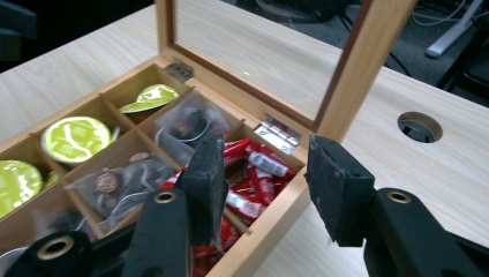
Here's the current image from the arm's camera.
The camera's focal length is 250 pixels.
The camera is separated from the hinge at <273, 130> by 215 mm.
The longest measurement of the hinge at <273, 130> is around 37 mm.
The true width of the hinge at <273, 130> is 20 mm.
